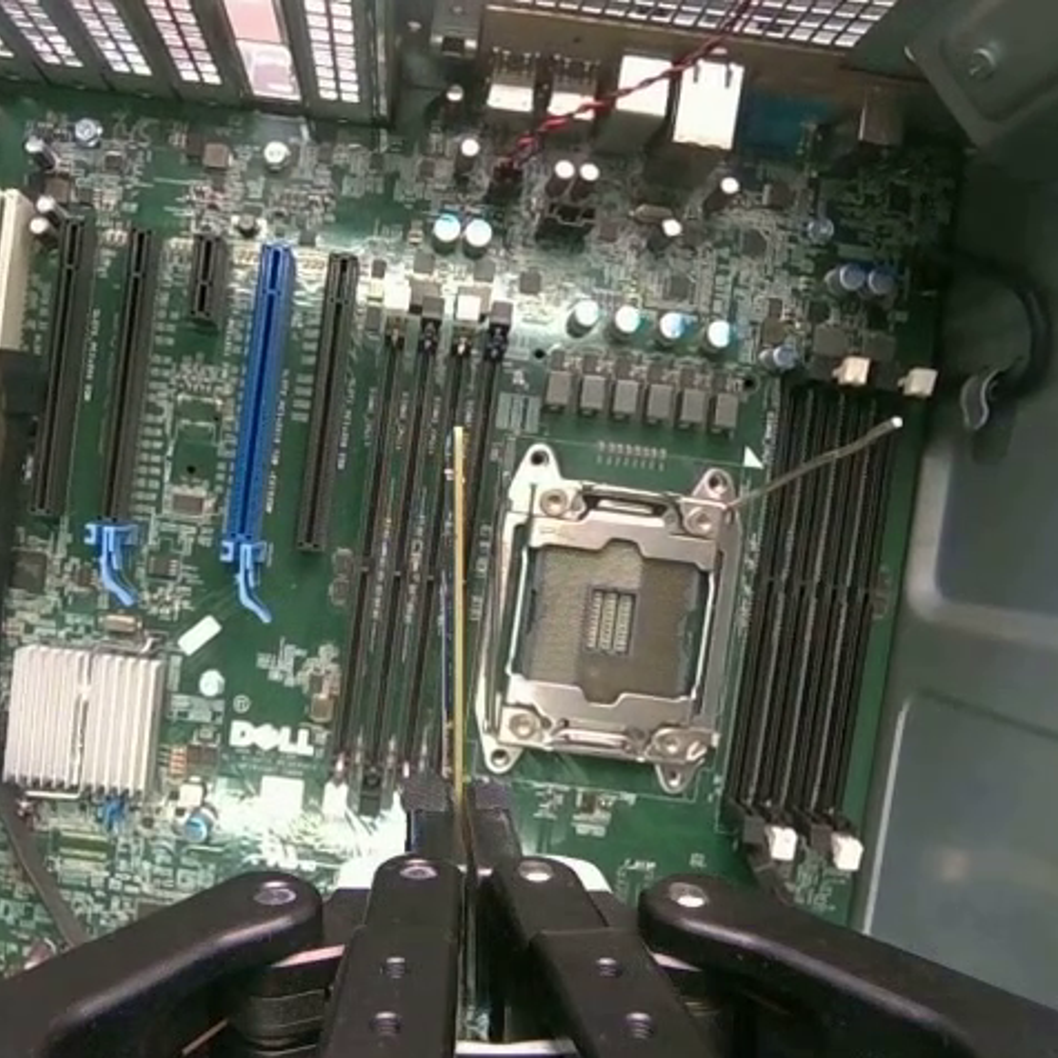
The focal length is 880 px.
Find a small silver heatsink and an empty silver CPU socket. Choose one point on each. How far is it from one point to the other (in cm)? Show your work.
Small silver heatsink: at (85, 719), depth ≈ 26.8 cm
Empty silver CPU socket: at (610, 601), depth ≈ 27.2 cm
Gap in the image plane ≈ 16.6 cm
Depth gap = 27.2 − 26.8 = 0.4 cm
Straight-line distance = √(gap in the image plane² + depth gap²) = √(16.6² + 0.4²) = 16.6 cm
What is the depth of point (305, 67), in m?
0.240
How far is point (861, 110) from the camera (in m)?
0.249
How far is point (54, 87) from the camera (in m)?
0.267
